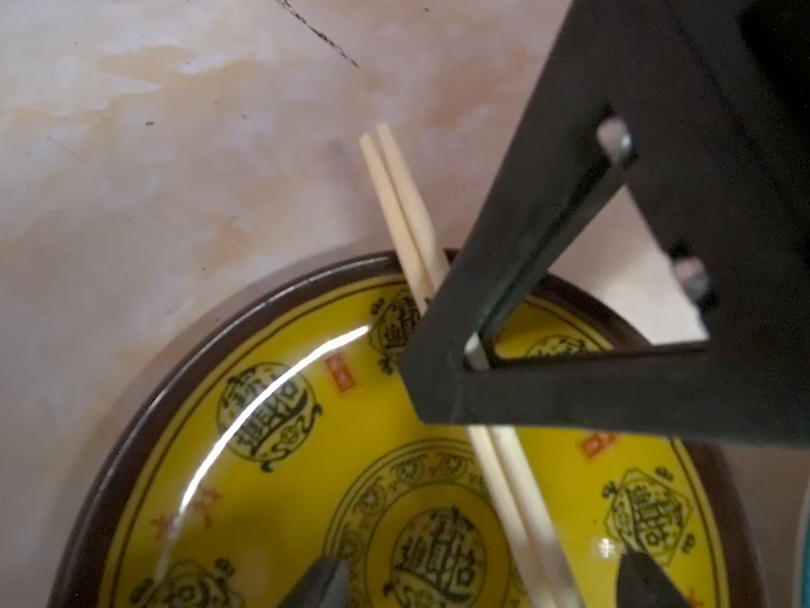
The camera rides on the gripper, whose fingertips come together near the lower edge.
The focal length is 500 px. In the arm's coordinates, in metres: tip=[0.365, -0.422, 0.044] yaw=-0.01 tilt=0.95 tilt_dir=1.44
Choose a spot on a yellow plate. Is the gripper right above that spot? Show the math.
Yellow plate: pixel (241, 476)
Where the gripper would land: (462, 578)
Offset right in the picture ≈ -0.053 m
Offset up in the picture ≈ 0.020 m
Picture right, in the arm's axes = (cos(yaw), sin(yaw)) = (cos(-0.01), sin(-0.01)) = (1.000, -0.010)
Picture up, in the arm's axes = (-sin(yaw), cos(yaw)) = (0.010, 1.000)
Move = offset right × picture right + offset up × picture up = -0.053 × (1.000, -0.010) + 0.020 × (0.010, 1.000) = (-0.053, 0.021) m
New position = tip + move = (0.365, -0.422) + (-0.053, 0.021) = (0.312, -0.401) m
Distance to move = √((-0.053)² + 0.021²) = 0.057 m
Lined up (within 0.02 m)? 0.057 ≥ 0.02, so no
